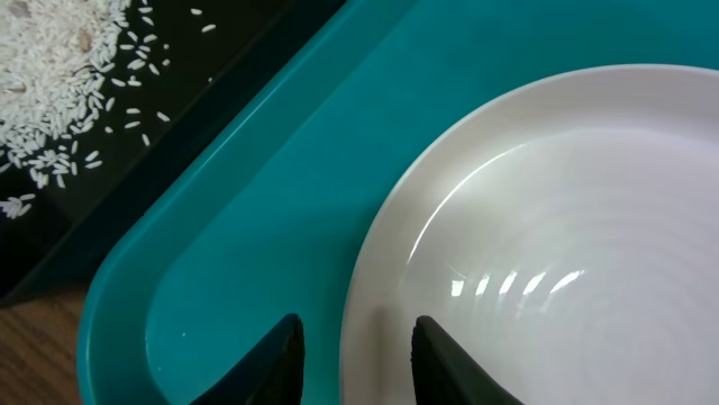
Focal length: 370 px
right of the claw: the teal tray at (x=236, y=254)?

No.

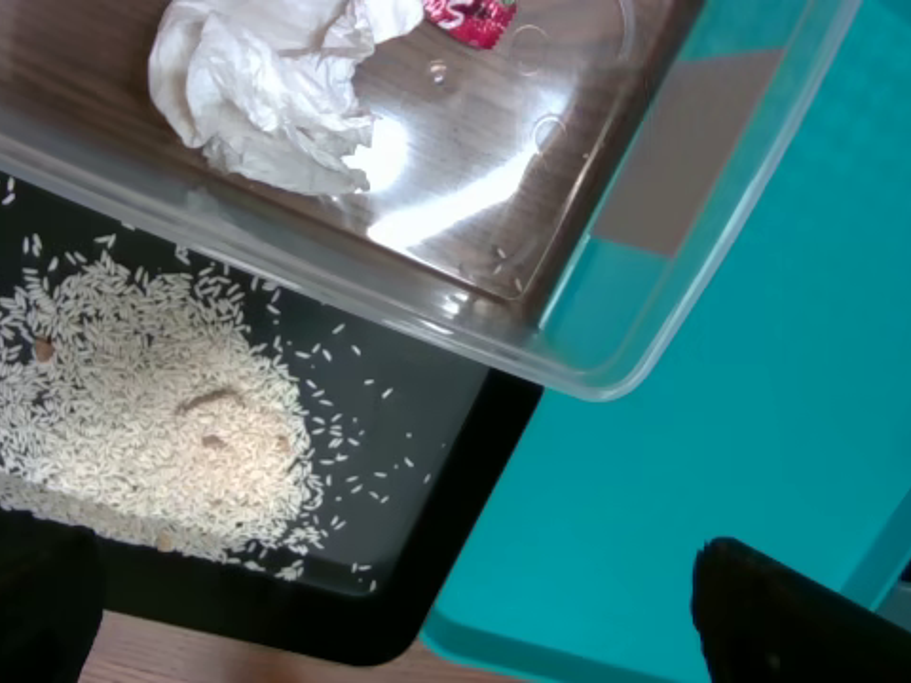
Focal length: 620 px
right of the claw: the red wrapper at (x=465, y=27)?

Yes.

